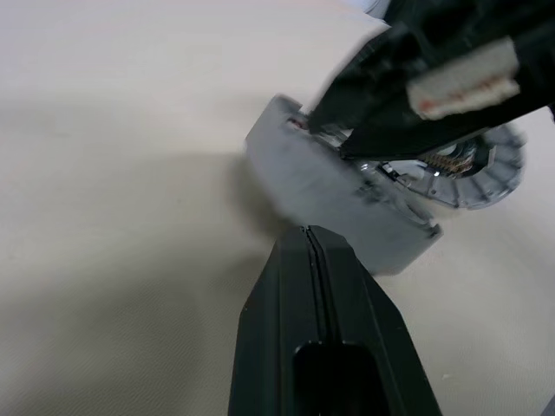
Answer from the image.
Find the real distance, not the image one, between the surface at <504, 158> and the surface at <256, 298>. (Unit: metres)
0.152

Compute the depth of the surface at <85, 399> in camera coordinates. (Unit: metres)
0.091

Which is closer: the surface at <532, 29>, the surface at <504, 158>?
surface at <532, 29>

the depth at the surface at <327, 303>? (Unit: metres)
0.063

